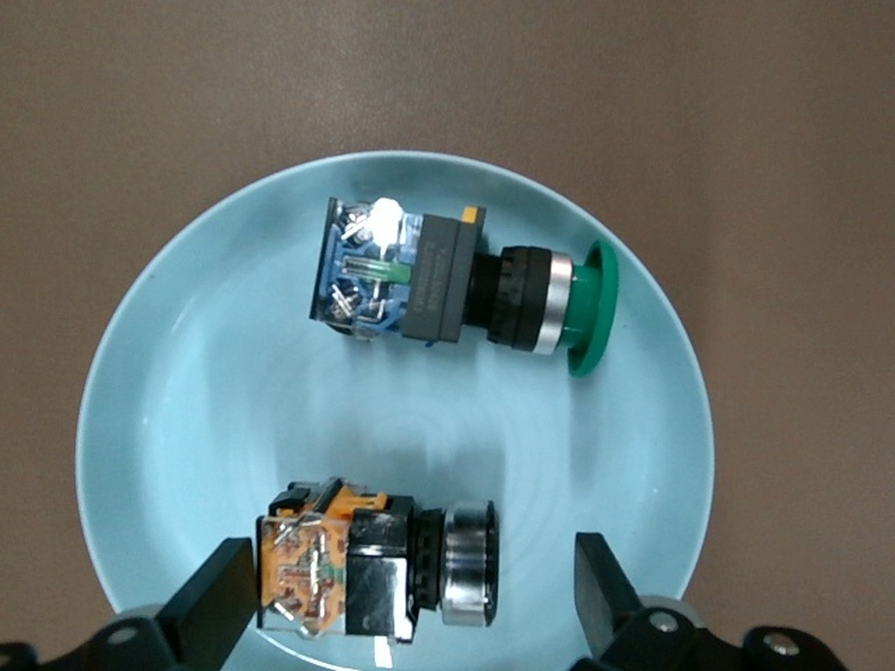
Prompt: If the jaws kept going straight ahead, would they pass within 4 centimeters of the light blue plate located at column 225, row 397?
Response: no

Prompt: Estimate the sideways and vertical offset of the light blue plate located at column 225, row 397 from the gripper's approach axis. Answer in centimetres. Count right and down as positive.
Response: (-6.2, -4.4)

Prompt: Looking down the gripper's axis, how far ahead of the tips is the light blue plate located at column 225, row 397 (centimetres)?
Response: 1.1

